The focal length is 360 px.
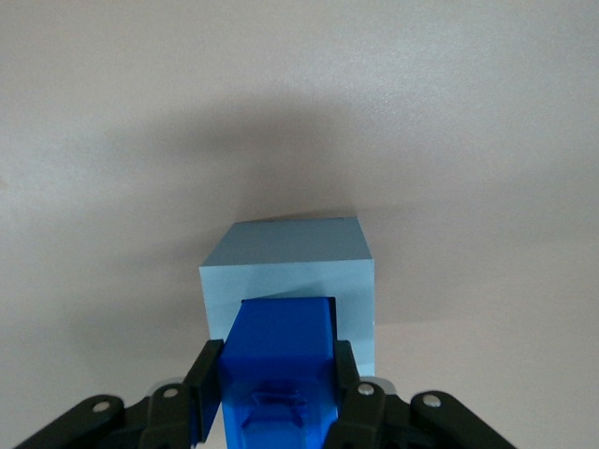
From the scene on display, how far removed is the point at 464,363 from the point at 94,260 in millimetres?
303

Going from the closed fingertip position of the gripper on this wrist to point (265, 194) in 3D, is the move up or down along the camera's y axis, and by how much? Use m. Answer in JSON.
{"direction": "up", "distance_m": 0.075}

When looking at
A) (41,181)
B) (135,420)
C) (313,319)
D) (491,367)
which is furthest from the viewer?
(491,367)

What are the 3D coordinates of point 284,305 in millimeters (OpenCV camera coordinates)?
(-10, 41, 184)

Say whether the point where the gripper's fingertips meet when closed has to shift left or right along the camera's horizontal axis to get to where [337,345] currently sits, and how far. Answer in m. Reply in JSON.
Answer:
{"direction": "right", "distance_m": 0.023}

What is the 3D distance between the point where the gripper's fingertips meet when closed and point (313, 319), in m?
0.022

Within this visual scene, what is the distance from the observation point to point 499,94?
228 mm

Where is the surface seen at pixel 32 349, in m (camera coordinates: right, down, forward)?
(-0.229, 0.105, 0.302)

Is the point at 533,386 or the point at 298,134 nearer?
the point at 298,134

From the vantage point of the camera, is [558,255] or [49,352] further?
[49,352]

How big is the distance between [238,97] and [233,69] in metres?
0.017

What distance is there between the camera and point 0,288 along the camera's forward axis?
0.286 m

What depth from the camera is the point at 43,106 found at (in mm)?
242

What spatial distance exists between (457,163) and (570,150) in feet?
0.242

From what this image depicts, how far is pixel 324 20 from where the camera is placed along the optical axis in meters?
0.220

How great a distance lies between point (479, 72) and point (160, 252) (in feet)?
0.825

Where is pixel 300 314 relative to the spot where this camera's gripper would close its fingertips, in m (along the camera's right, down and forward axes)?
(0.008, -0.010, 0.020)

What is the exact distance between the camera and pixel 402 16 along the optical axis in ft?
0.713

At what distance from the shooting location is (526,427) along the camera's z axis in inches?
11.96

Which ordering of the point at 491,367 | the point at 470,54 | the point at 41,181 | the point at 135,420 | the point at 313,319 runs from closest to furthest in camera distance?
the point at 135,420 → the point at 313,319 → the point at 470,54 → the point at 41,181 → the point at 491,367

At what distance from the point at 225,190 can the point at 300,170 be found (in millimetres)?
55

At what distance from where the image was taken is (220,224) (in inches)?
10.31

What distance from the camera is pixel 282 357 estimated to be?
0.139 m

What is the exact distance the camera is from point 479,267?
0.865ft

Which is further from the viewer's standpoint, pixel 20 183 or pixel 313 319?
pixel 20 183

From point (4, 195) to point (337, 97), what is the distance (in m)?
0.251

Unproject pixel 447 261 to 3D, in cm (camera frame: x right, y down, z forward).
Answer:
(10.5, 2.7, 26.3)
